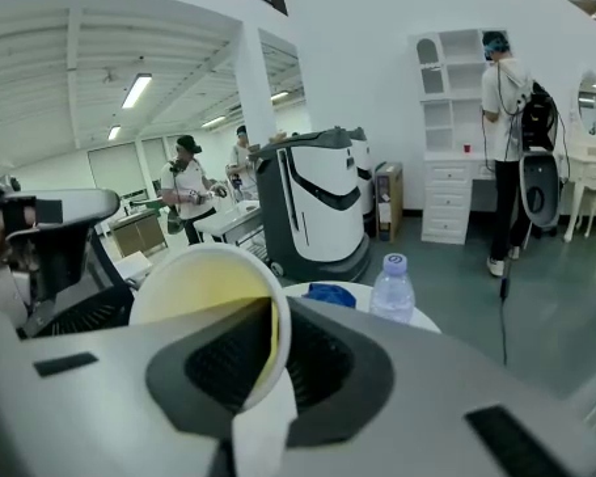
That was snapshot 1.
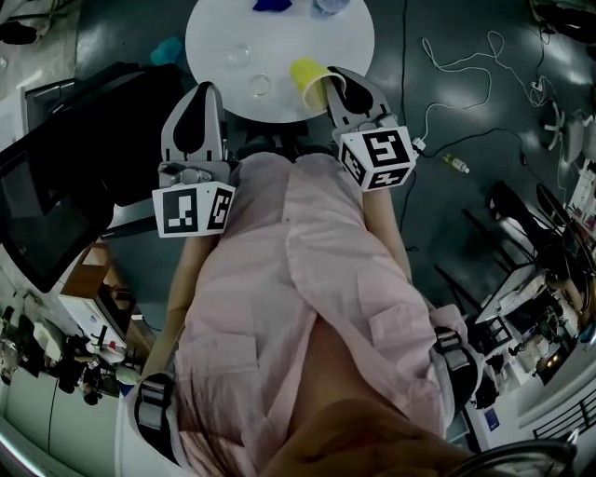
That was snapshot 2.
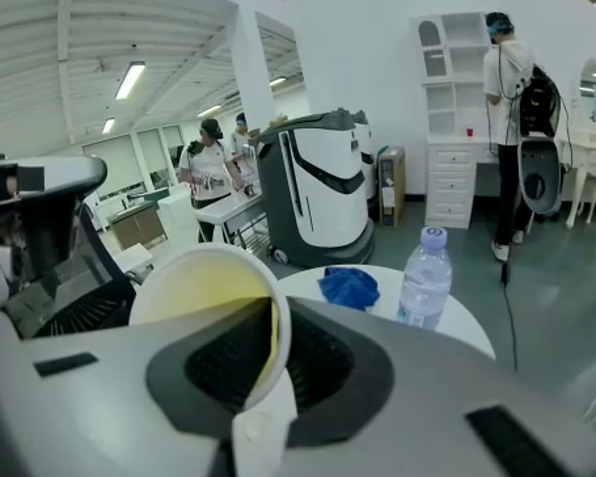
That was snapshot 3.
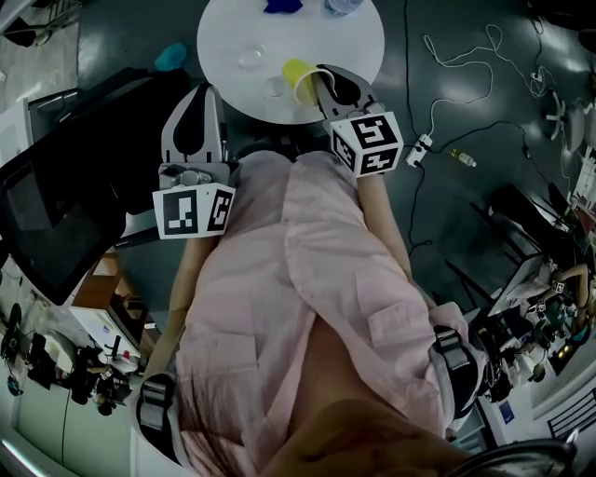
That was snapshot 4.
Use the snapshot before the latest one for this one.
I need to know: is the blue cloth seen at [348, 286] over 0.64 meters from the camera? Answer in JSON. {"result": false}
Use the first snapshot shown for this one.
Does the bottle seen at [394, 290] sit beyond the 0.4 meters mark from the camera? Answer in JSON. {"result": false}
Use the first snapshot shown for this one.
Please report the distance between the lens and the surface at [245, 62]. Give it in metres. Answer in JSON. {"result_m": 1.32}
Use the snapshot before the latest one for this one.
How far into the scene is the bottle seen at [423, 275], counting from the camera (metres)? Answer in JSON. {"result_m": 0.24}
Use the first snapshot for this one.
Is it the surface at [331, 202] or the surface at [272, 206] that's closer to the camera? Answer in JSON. {"result": "surface at [331, 202]"}
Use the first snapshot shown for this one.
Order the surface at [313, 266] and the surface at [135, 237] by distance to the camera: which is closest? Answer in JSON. {"result": "surface at [313, 266]"}
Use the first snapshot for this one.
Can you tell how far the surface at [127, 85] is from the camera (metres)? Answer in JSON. {"result_m": 1.74}
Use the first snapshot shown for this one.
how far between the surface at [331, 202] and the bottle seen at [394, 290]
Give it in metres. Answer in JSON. {"result_m": 0.93}
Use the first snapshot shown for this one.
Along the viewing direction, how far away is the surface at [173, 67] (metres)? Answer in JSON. {"result_m": 1.78}
